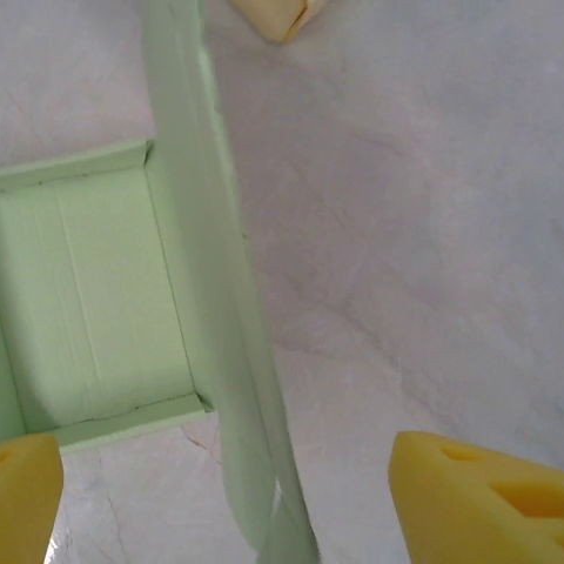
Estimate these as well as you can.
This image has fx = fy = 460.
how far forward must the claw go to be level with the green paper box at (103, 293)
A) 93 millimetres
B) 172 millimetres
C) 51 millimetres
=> B
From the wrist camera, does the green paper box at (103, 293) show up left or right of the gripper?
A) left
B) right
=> A
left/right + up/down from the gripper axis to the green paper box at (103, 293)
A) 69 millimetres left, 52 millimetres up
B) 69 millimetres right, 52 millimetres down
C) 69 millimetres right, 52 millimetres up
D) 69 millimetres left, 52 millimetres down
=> D
